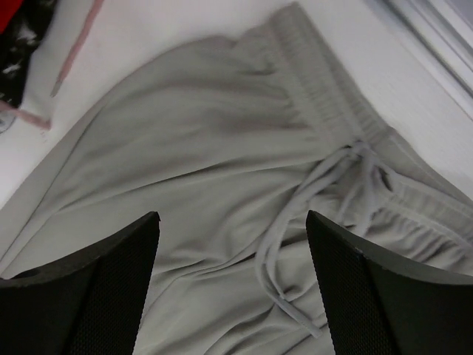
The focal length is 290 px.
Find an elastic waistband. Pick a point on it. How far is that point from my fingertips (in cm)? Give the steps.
Where the fingertips would meet: pixel (231, 218), depth ≈ 14.9 cm
Elastic waistband: pixel (327, 97), depth ≈ 24.7 cm
Ahead = object depth - fingertip depth = 24.7 - 14.9 = 9.8 cm
Right of the fingertips ≈ 8.1 cm
Down from the fingertips ≈ -8.9 cm
Total distance = √(ahead² + right² + down²) = √(9.8² + 8.1² + (-8.9)²) = 15.5 cm
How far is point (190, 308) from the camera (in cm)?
29.5
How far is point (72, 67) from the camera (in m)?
0.27
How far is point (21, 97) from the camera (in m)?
0.28
